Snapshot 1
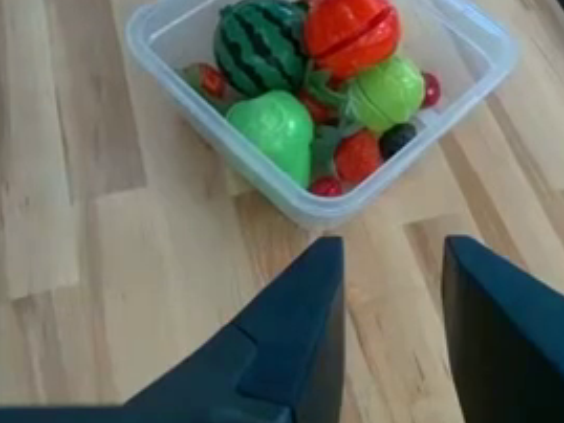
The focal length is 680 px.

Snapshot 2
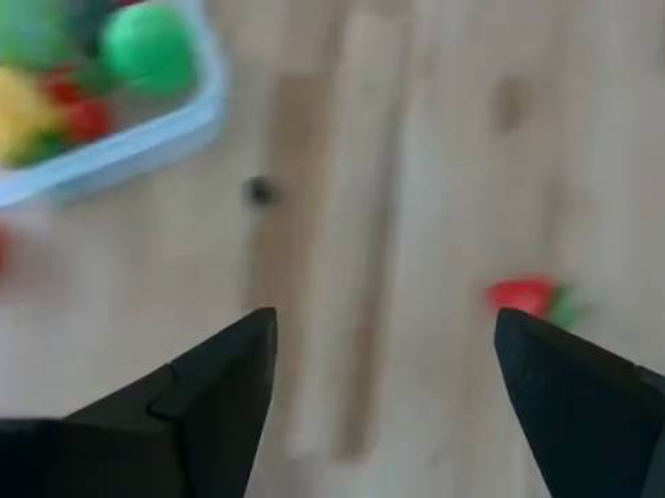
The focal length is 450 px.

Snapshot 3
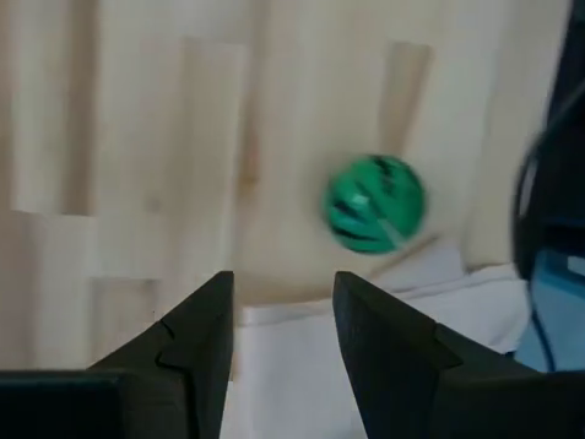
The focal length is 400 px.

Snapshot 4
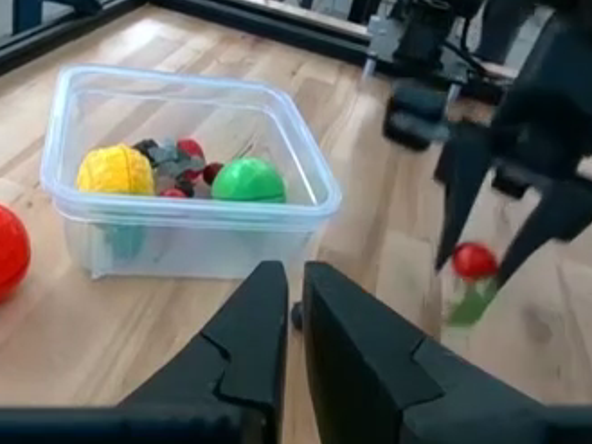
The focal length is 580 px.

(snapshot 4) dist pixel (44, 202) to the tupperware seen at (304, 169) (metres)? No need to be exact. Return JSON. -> {"estimate_m": 0.17}
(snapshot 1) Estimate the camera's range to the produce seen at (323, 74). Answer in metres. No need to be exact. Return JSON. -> {"estimate_m": 0.39}
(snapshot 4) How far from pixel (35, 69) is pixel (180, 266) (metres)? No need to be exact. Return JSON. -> {"estimate_m": 0.30}
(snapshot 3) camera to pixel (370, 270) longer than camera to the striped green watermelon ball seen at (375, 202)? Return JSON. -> {"estimate": true}
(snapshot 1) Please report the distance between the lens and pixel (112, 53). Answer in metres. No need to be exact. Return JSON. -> {"estimate_m": 0.45}
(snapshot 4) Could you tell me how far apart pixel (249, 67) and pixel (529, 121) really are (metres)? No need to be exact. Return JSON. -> {"estimate_m": 0.36}
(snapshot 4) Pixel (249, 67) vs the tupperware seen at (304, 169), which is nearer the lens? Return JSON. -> {"estimate": "tupperware seen at (304, 169)"}
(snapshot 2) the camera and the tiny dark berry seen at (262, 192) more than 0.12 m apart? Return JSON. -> {"estimate": true}
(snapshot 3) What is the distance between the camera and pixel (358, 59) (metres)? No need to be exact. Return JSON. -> {"estimate_m": 0.27}
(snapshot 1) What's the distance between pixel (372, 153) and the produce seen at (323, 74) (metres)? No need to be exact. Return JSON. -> {"estimate_m": 0.05}
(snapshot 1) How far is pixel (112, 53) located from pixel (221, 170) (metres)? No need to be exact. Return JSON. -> {"estimate_m": 0.12}
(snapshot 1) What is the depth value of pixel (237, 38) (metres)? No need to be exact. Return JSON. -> {"estimate_m": 0.39}
